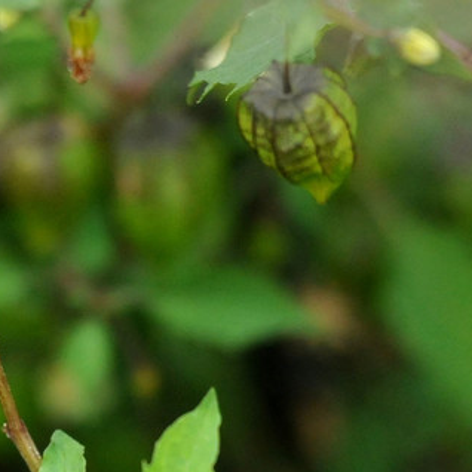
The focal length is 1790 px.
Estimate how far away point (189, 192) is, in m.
0.564
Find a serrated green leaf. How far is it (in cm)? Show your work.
Pixel: (229, 309)
Endpoints: (149, 303), (307, 313)
Span in the image = sqrt((307 - 149)**2 + (313 - 303)**2) = 158 px
Real span ~ 5.1 cm
Depth = focal length * real span / span in the image = 1790 * 5.1 / 158 = 57.8 cm
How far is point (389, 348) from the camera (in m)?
0.671
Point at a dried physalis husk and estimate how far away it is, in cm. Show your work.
Pixel: (302, 125)
Endpoints: (270, 67), (337, 187)
Span in the image = sqrt((337 - 270)**2 + (187 - 67)**2) = 137 px
Real span ~ 2.9 cm
Depth = focal length * real span / span in the image = 1790 * 2.9 / 137 = 37.9 cm
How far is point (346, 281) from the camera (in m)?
0.656
